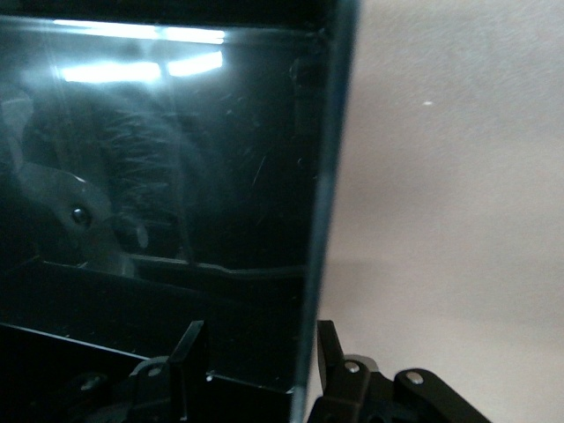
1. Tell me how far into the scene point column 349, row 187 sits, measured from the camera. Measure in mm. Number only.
168
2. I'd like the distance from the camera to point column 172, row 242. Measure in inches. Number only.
8
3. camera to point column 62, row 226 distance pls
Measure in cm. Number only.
22
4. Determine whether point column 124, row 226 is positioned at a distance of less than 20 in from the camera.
yes
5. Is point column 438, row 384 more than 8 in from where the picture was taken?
no
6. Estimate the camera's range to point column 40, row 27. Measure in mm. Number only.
170
